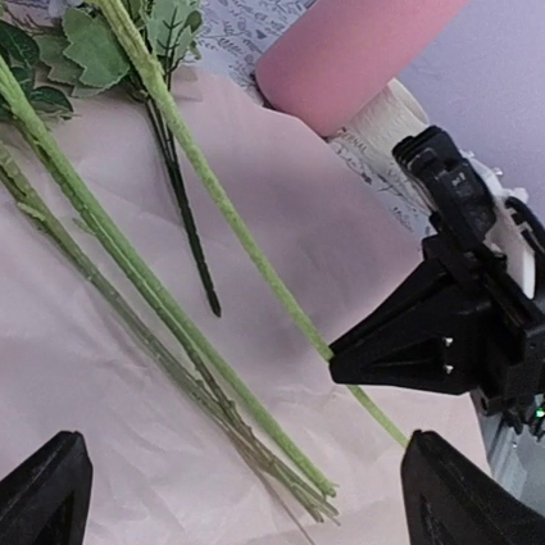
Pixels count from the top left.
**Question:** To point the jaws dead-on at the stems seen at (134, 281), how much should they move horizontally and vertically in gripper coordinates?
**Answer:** Left: 5.9 centimetres / down: 3.0 centimetres

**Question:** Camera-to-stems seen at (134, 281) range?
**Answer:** Around 22.3 centimetres

